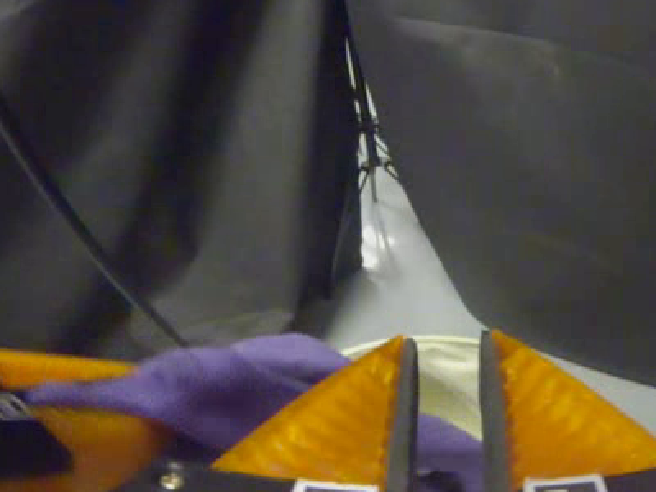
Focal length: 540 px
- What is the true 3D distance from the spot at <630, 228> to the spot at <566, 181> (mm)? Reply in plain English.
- The spot at <630, 228> and the spot at <566, 181> sit about 119 millimetres from each other.
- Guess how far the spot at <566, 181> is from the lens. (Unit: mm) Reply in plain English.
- From the look of it, the spot at <566, 181> is 655 millimetres from the camera.
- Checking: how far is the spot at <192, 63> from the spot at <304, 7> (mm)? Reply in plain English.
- A string stretched from the spot at <192, 63> to the spot at <304, 7> would measure 190 millimetres.
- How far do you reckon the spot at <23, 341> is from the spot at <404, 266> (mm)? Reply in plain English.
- The estimated distance from the spot at <404, 266> to the spot at <23, 341> is 840 millimetres.
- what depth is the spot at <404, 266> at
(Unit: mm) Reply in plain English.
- Measured from the camera, the spot at <404, 266> is 1200 millimetres away.
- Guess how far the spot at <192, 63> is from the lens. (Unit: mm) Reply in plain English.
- The depth of the spot at <192, 63> is 656 millimetres.
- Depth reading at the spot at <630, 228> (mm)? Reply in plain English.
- Along the camera's viewing axis, the spot at <630, 228> is 626 millimetres out.
